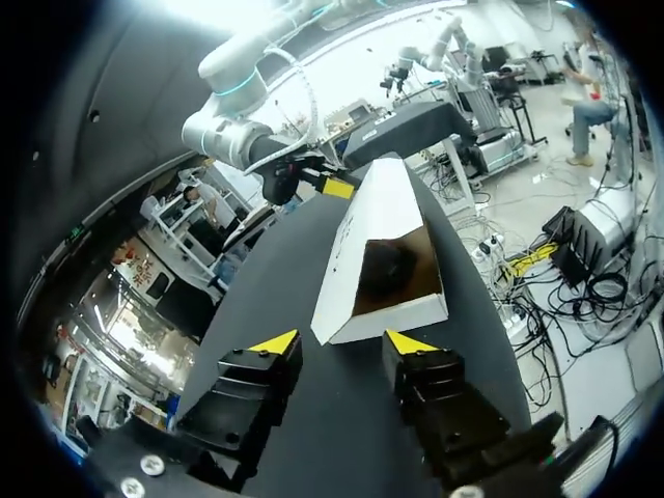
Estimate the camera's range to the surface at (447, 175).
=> 1.75 meters
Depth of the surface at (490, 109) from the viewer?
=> 1.17 meters
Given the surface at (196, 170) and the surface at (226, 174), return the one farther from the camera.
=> the surface at (226, 174)
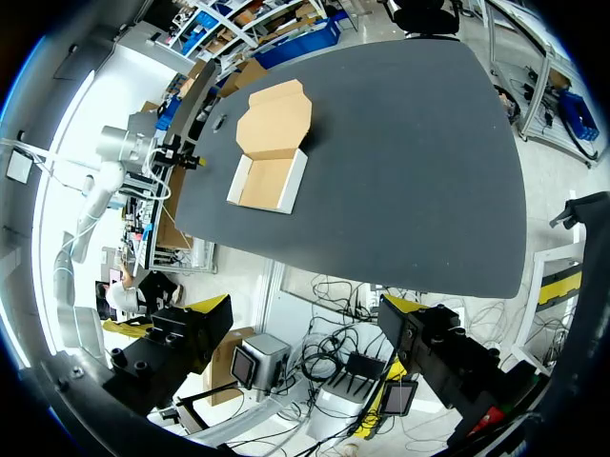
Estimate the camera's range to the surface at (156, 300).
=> 1.98 meters
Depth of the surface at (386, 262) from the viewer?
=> 0.31 meters
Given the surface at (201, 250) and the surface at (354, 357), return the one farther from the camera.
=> the surface at (201, 250)
